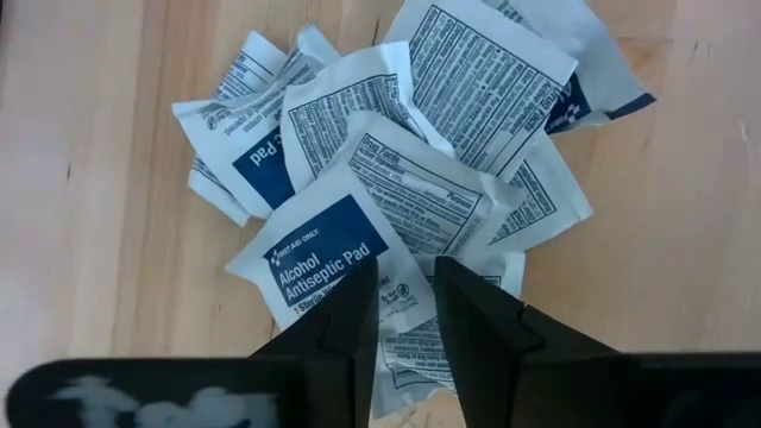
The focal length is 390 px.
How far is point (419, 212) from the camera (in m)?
0.102
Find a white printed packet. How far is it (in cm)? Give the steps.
Location: (490, 71)
Edges: (389, 31), (544, 125)
Span in the image = sqrt((544 - 389)^2 + (125 - 31)^2) = 181 px
Physical span: about 4.8 cm
Distance from the camera = focal length * physical span / span in the image = 390 * 4.8 / 181 = 10.3 cm
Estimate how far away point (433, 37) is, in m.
0.102
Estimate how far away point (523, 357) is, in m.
0.060
